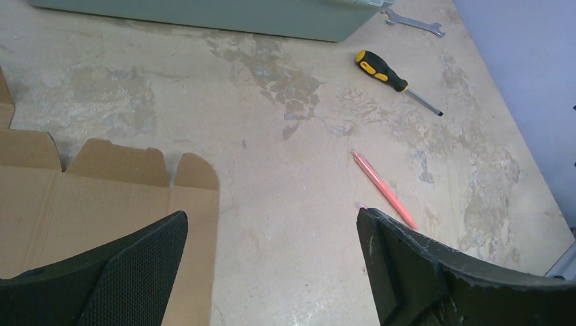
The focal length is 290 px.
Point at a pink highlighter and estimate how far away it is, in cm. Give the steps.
Position in the image: (367, 168)
Edges: (352, 150), (416, 228)
Size in pixels = √((416 − 352)² + (228 − 150)²) = 101 px
Real size ≈ 14.7 cm
Depth = focal length × real size ÷ size in pixels = 290 × 14.7 ÷ 101 = 42.2 cm
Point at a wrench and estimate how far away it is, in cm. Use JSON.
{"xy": [394, 18], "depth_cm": 55.4}
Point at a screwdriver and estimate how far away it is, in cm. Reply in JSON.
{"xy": [371, 62], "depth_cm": 45.2}
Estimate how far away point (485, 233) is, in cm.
48.9
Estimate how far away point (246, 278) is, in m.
0.30
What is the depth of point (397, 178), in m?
0.44
